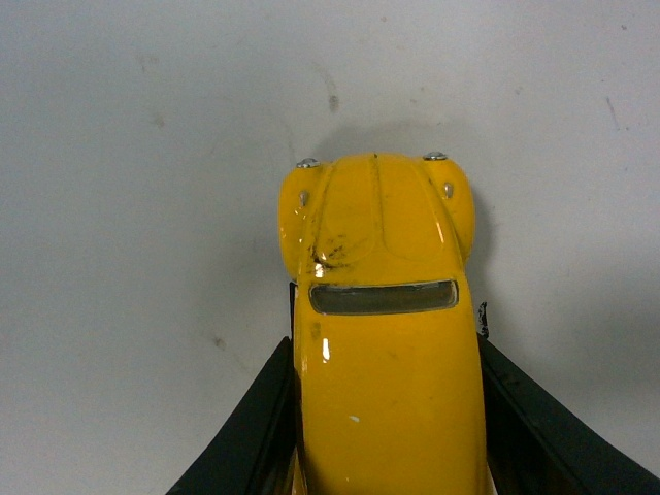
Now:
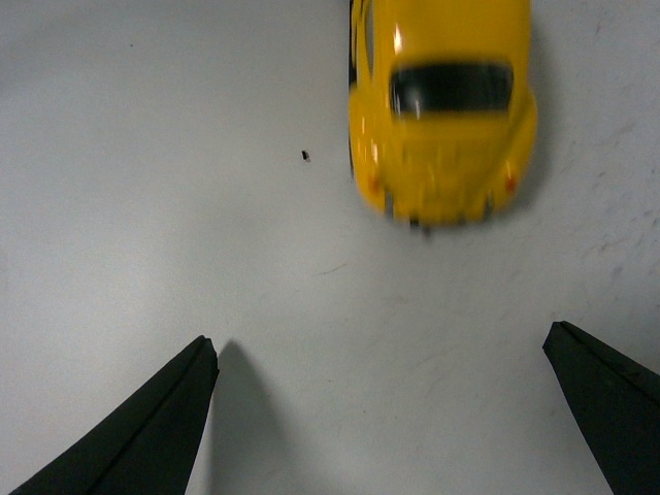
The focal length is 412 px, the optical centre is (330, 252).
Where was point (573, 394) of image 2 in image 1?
on the gripper
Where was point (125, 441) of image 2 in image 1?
on the gripper
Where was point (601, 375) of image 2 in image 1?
on the gripper
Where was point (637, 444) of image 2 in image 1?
on the gripper
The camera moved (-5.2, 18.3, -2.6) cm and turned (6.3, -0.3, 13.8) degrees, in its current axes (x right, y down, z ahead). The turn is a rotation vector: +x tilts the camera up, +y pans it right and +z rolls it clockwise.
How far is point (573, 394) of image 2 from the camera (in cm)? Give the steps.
In image 1: it moves with the camera, so can't triangulate
Estimated depth ~ 8.8 cm
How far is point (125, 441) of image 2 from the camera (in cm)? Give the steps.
In image 1: it moves with the camera, so can't triangulate
Estimated depth ~ 6.7 cm
